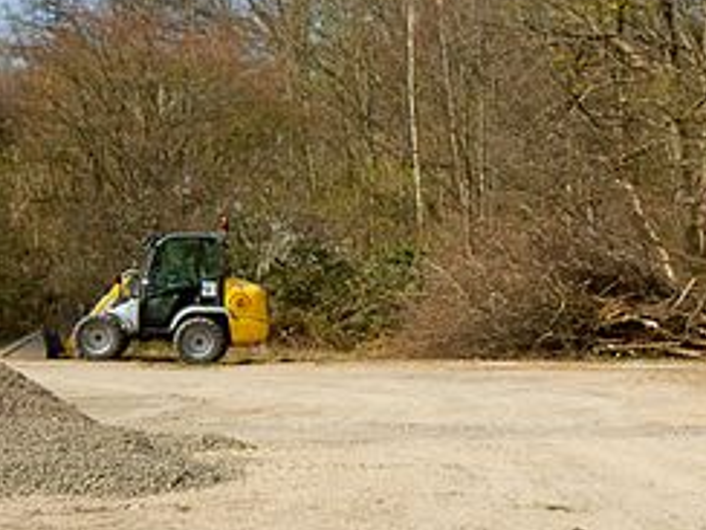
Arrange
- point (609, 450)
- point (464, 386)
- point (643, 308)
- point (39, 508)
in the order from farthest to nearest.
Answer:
point (643, 308) > point (464, 386) > point (609, 450) > point (39, 508)

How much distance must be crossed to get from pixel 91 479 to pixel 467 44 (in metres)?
22.8

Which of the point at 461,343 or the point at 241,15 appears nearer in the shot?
the point at 461,343

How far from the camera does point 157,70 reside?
3707 cm

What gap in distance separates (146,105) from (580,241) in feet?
33.0

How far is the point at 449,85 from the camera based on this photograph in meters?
36.5

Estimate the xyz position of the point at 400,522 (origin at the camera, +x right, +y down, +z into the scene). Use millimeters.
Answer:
(302, 1603, 12989)

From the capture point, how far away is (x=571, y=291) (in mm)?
29799

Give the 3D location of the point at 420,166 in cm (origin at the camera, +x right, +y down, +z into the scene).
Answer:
(122, -177, 3701)

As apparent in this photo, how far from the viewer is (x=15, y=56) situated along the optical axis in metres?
43.7

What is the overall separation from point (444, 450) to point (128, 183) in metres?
20.2

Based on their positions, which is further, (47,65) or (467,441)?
(47,65)

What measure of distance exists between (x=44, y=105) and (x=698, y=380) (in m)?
16.0

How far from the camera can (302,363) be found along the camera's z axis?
3045 centimetres

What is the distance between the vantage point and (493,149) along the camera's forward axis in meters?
34.9

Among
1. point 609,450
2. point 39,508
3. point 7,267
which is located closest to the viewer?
point 39,508

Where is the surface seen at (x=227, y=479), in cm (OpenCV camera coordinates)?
(-90, 153, 1500)

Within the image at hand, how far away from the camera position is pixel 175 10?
4568 centimetres

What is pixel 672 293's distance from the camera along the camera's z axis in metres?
30.2

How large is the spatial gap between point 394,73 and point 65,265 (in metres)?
7.07

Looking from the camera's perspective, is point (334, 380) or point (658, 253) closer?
point (334, 380)

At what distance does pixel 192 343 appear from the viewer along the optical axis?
99.1 ft

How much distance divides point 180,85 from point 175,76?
0.67 ft
